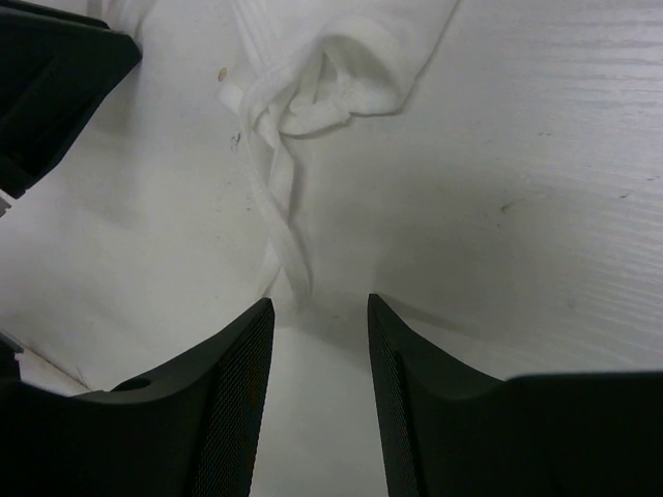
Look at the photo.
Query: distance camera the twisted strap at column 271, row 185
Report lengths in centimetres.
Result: 16.3
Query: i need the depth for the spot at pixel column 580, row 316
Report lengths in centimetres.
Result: 11.7
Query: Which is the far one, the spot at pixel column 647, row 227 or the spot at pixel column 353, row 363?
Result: spot at pixel column 353, row 363
